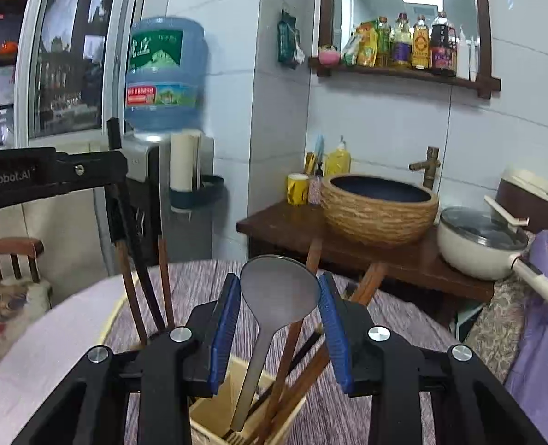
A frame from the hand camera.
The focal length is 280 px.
Operator: Depth reading at the surface at <345, 382> (mm)? Answer in JSON.
Robot: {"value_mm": 68}
Operator: Estimate the distance between the camera and the surface at <82, 307>. [mm] Answer in JSON.
Robot: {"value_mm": 422}
Operator: What's the distance from my viewpoint to the surface at <375, 90> (mm)? Answer in JSON.
Robot: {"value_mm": 969}
